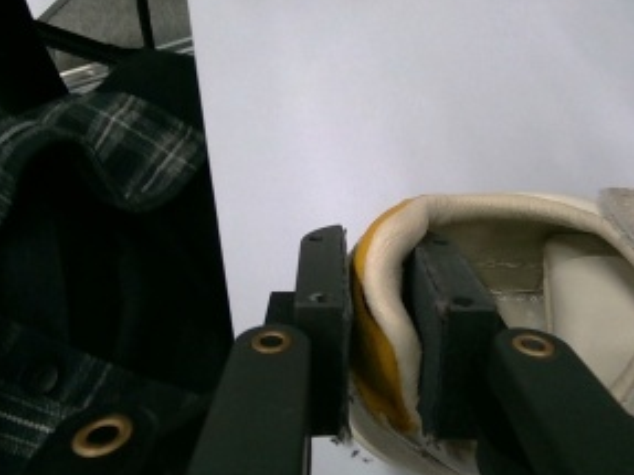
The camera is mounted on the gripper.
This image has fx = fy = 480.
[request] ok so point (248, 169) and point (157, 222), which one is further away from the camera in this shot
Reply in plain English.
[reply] Out of point (248, 169) and point (157, 222), the one further from the camera is point (157, 222).
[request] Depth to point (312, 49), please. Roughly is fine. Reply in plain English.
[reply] In camera coordinates, point (312, 49) has a depth of 0.23 metres.
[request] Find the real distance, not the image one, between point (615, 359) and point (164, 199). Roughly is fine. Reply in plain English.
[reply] Point (164, 199) lies at a distance from point (615, 359) of about 0.25 metres.
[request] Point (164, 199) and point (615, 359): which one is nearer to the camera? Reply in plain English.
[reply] Comparing point (164, 199) and point (615, 359), the smaller distance from the camera belongs to point (615, 359).
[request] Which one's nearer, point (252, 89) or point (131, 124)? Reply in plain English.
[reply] Of point (252, 89) and point (131, 124), the camera is closer to point (252, 89).
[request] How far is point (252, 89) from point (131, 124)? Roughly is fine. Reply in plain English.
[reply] The distance from point (252, 89) to point (131, 124) is 0.11 metres.
